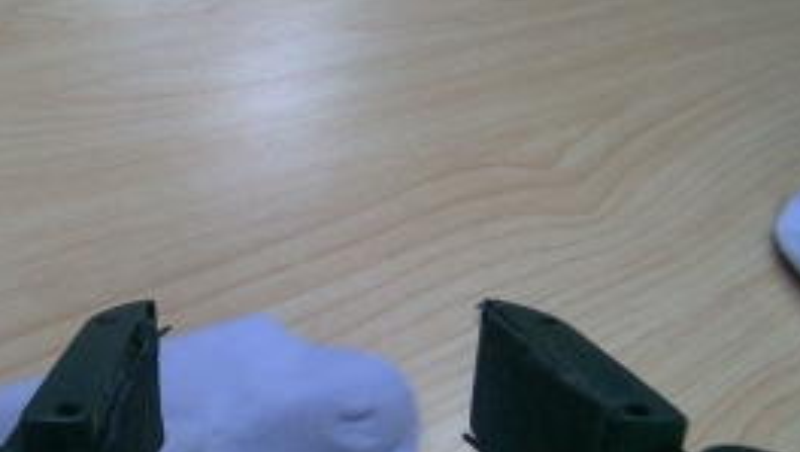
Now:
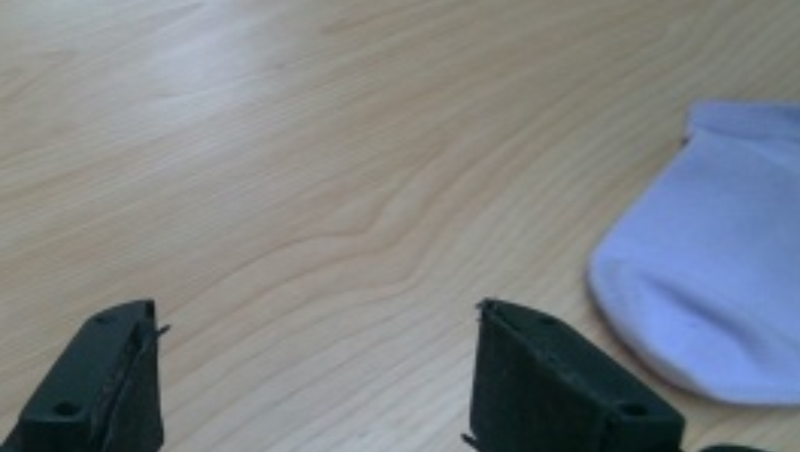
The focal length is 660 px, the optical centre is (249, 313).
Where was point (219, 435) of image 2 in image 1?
[415, 316]
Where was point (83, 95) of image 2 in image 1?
[274, 18]
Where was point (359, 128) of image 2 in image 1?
[539, 81]
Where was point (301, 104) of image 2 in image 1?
[482, 54]
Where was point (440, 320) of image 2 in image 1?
[627, 252]
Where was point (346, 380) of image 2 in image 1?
[537, 289]
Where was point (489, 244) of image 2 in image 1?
[672, 195]
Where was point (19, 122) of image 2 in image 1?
[215, 32]
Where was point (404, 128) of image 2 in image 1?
[583, 87]
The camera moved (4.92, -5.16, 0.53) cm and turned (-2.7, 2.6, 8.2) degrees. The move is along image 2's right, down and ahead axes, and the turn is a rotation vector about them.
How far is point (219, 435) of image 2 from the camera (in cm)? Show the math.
Same point in image 1: (415, 316)
Lens distortion: small
With the camera's turn undone = (415, 316) rotated by (2.7, -2.6, -8.2) degrees = (380, 264)
Parallax in y = 264 - 435 = -171 px
Pixels from centre = 264 - 313 = -49 px
Depth = (focal length * move down - pixels from centre * move ahead) / parallax = (660 * (-5.16) - (-49) * 0.53) / (-171) = (-3405.6 - (-25.97)) / (-171) = -3379.63 / (-171) = 19.8 cm
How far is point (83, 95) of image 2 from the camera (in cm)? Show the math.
Same point in image 1: (274, 18)
Lens distortion: small
With the camera's turn undone = (274, 18) rotated by (2.7, -2.6, -8.2) degrees = (199, -19)
Parallax in x = 199 - 83 = 116 px
Pixels from centre = 199 - 249 = -50 px
Depth = (focal length * move right - pixels from centre * move ahead) / parallax = (660 * 4.92 - (-50) * 0.53) / 116 = (3247.2 - (-26.5)) / 116 = 3273.7 / 116 = 28.2 cm
